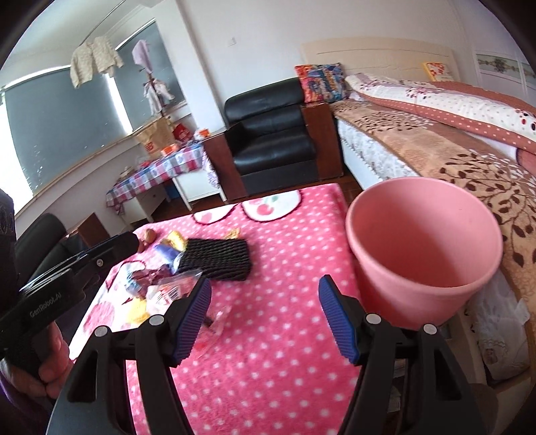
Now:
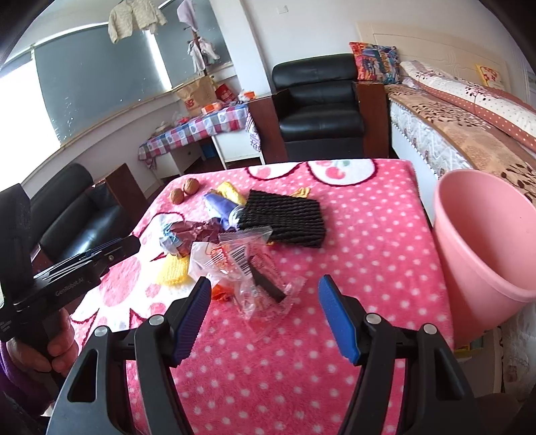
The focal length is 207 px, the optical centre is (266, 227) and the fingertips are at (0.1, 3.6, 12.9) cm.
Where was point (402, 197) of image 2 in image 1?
[321, 223]
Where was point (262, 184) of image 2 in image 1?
[205, 228]
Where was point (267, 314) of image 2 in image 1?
[202, 336]
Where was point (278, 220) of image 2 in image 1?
[209, 261]
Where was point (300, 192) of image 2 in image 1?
[232, 233]
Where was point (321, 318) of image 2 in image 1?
[246, 336]
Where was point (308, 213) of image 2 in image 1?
[235, 252]
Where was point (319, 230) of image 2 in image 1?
[244, 265]
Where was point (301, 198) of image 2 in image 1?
[230, 239]
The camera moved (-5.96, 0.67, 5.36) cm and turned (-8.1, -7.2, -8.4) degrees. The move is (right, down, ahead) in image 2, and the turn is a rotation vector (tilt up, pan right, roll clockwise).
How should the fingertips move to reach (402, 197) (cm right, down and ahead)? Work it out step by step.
Match in image 1: (321, 223)
Lens distortion: too large to triangulate
Depth by eye ≈ 23.3 cm
Right of the camera ≈ 18.3 cm
Down from the camera ≈ -4.0 cm
Offset = (right, down, depth) − fingertips = (18.3, -4.0, 23.3) − (0.1, 3.6, 12.9) = (18.2, -7.6, 10.4) cm
Between the fingers? no
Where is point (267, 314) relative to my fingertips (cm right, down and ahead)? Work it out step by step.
Match in image 1: (202, 336)
Lens distortion: too large to triangulate
Depth by eye ≈ 16.4 cm
Right of the camera ≈ 0.1 cm
Down from the camera ≈ 7.3 cm
Offset = (right, down, depth) − fingertips = (0.1, 7.3, 16.4) − (0.1, 3.6, 12.9) = (0.0, 3.7, 3.5) cm
Between the fingers? no
